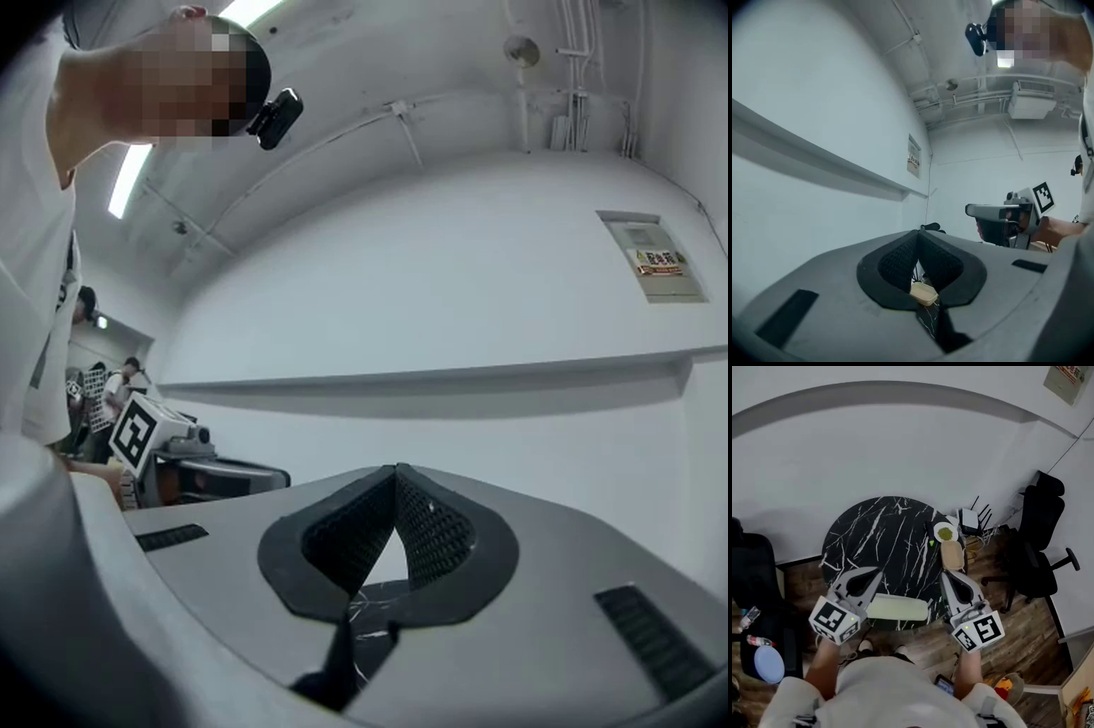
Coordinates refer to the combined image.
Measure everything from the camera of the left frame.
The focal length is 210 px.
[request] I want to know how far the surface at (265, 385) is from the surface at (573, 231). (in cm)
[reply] 179.1 cm
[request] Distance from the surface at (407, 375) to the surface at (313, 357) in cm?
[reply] 44.4 cm
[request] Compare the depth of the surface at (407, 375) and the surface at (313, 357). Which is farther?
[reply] The surface at (313, 357)
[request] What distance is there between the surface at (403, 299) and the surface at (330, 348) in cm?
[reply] 38.3 cm
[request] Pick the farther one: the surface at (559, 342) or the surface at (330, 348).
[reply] The surface at (330, 348)
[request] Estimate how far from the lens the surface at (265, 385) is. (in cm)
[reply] 124.4 cm
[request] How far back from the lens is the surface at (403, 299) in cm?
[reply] 86.5 cm
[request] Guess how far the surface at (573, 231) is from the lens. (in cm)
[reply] 58.3 cm
